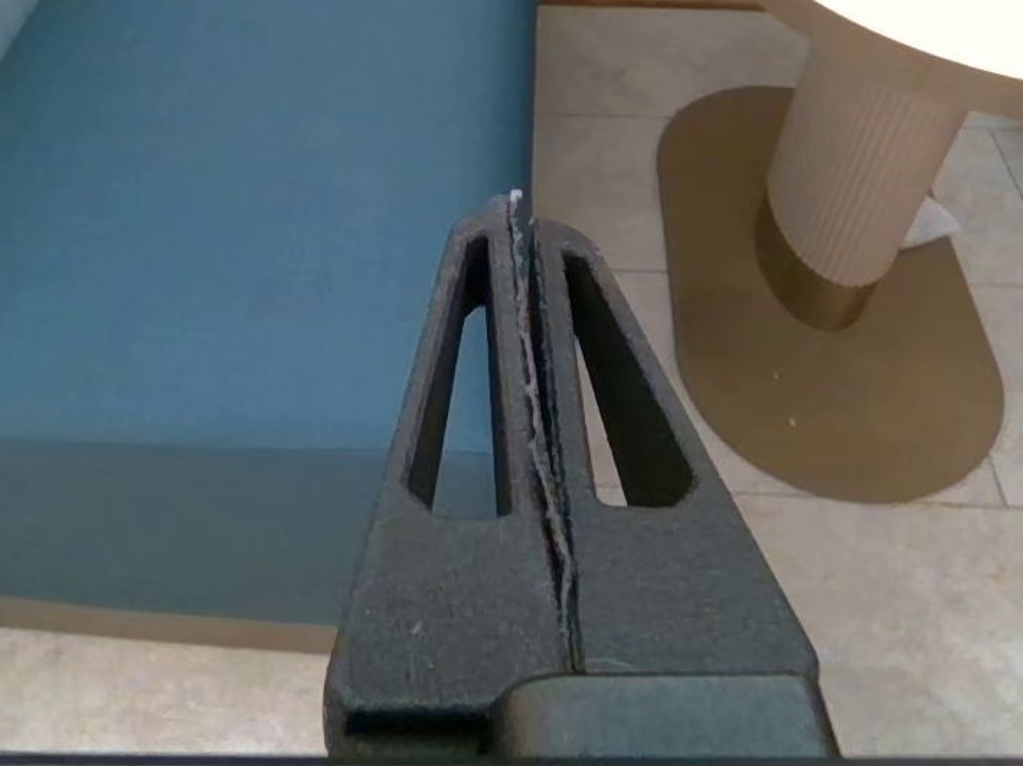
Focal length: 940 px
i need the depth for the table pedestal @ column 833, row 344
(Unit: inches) 47.0 in or so.
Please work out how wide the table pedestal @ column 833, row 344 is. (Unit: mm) It measures about 398 mm.
